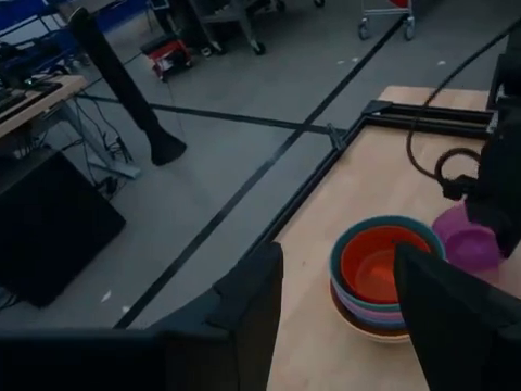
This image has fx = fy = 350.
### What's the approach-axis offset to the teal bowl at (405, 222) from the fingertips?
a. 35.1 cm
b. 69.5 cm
a.

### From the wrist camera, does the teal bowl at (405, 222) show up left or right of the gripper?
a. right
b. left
a.

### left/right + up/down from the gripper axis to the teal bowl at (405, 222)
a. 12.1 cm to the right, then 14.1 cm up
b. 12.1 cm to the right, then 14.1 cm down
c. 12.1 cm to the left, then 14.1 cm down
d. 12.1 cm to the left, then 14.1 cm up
b.

